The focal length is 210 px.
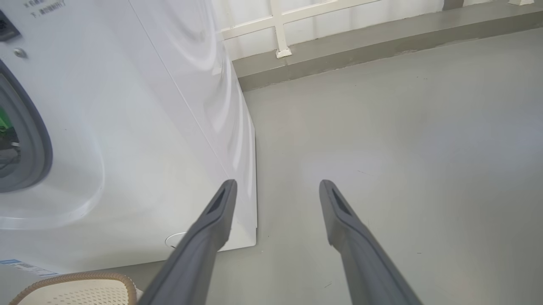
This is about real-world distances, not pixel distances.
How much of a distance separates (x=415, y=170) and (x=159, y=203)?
1.699 ft

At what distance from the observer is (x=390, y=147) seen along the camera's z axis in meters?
0.53

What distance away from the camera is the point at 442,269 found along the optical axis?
0.33 meters

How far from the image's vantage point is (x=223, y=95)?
15.76 inches

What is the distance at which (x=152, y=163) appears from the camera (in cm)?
23.8

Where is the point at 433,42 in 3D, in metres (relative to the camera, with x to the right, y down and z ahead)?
(0.670, -0.458, 0.832)

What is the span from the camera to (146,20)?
0.19m

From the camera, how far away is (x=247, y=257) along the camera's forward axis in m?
0.42

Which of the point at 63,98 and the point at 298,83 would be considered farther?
the point at 298,83

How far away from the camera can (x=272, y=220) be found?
470mm

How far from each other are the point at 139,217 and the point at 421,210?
0.50 metres

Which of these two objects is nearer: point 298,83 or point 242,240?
point 242,240

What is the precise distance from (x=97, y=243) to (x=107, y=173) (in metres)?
0.21

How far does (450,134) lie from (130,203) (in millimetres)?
701

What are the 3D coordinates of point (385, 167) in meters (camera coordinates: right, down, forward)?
(0.273, 0.035, 0.497)

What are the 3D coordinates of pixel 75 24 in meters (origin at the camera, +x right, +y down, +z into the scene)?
(-0.140, -0.092, 0.140)

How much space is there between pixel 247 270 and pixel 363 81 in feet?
2.41

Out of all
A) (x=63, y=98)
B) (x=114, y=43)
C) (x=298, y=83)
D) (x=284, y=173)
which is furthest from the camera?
(x=298, y=83)

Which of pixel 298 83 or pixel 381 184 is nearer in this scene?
pixel 381 184

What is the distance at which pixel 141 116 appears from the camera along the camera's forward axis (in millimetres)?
196

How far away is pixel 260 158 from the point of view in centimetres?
61.9

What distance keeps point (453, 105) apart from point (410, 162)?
271 mm

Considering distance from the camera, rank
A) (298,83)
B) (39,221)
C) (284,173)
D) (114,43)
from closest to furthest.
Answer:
(114,43) < (39,221) < (284,173) < (298,83)
